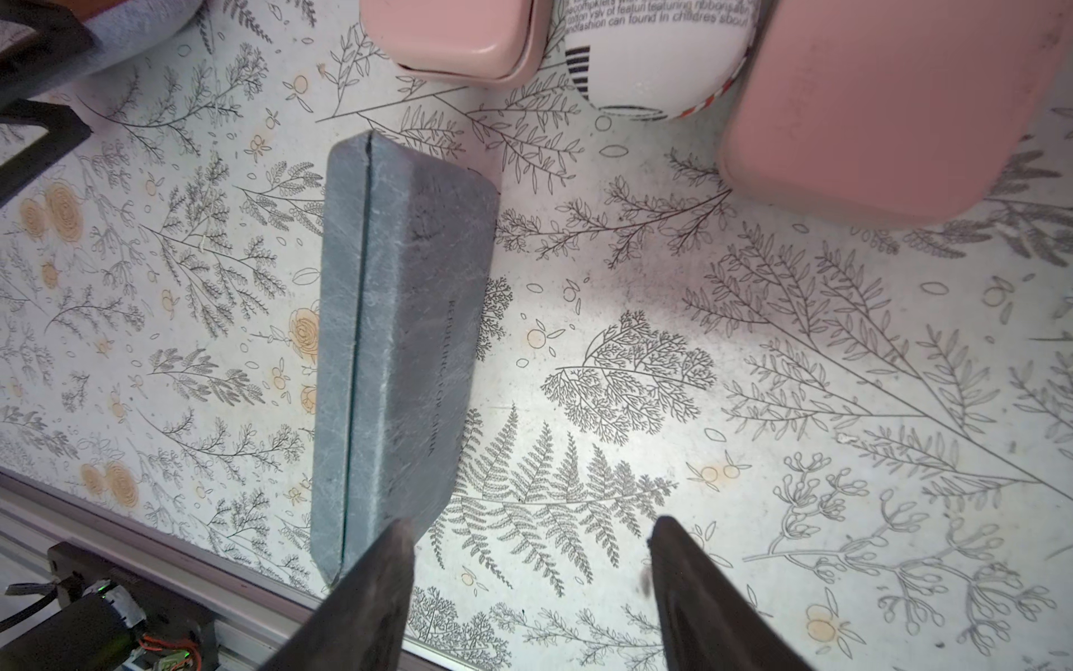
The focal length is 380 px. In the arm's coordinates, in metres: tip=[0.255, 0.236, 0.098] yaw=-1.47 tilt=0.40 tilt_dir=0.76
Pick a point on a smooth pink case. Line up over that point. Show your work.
Smooth pink case: pixel (892, 94)
Spot straight below the gripper: (580, 412)
Error right in the picture: about 0.096 m
Error up in the picture: about 0.114 m
Picture right, in the arm's axes = (cos(yaw), sin(yaw)) = (cos(-1.47), sin(-1.47)) = (0.101, -0.995)
Picture up, in the arm's axes = (-sin(yaw), cos(yaw)) = (0.995, 0.101)
Move = error right * picture right + error up * picture up = 0.096 * (0.101, -0.995) + 0.114 * (0.995, 0.101) = (0.123, -0.084) m
New position = tip + move = (0.255, 0.236) + (0.123, -0.084) = (0.378, 0.152) m
Distance to move = sqrt(0.123^2 + (-0.084)^2) = 0.149 m
Lined up already (within 0.02 m)? 0.149 >= 0.02, so no
